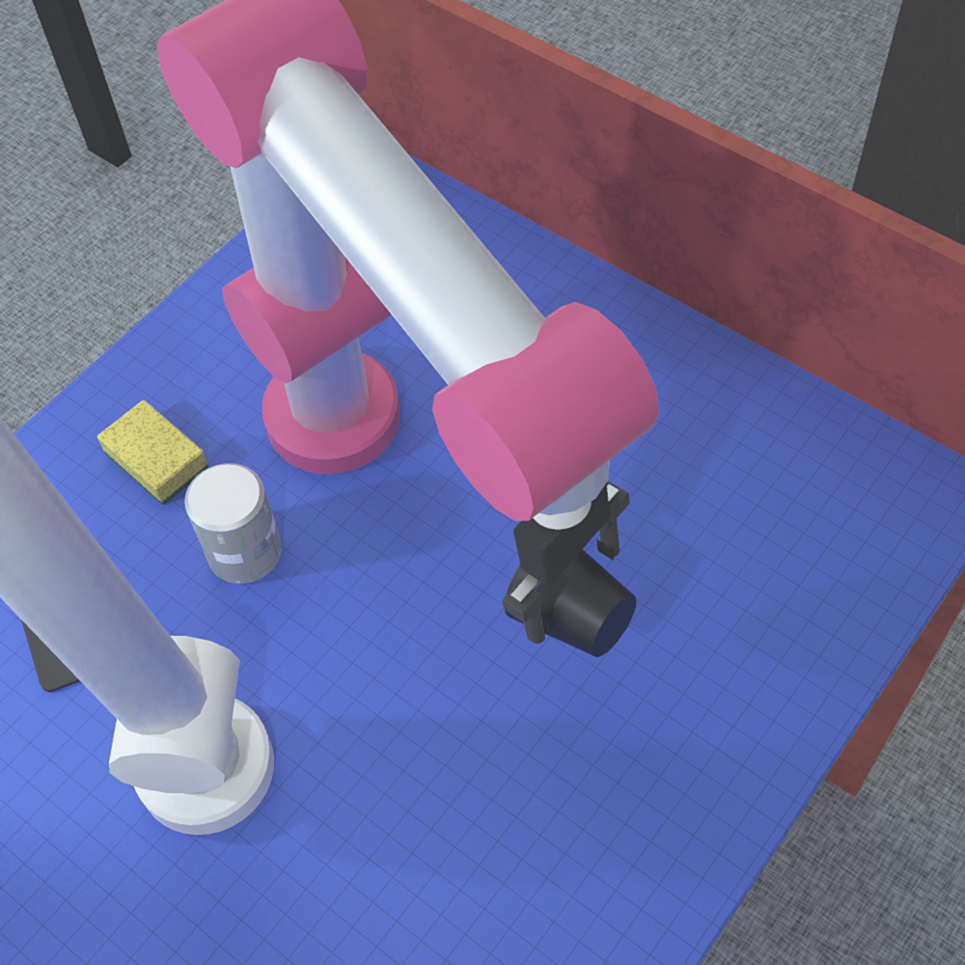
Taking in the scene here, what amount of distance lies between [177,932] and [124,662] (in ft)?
1.03

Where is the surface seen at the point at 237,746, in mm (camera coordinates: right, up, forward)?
(-216, -233, 1229)

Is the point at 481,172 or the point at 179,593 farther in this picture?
the point at 481,172

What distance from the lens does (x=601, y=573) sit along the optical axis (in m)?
1.17

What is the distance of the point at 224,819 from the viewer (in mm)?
1208

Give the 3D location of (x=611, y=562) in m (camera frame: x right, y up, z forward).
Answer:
(0.126, -0.078, 1.359)

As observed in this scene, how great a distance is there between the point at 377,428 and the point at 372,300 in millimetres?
175

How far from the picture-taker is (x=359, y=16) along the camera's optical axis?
153.1 cm

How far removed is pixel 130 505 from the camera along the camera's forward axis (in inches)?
55.65

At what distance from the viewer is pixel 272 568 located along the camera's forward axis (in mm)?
1362

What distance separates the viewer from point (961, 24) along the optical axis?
2.24m

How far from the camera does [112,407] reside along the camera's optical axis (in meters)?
1.48

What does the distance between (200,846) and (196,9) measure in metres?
2.44

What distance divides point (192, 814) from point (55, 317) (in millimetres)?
1732

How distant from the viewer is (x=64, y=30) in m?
2.63

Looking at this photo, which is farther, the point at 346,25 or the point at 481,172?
the point at 481,172

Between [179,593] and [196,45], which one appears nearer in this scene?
[196,45]
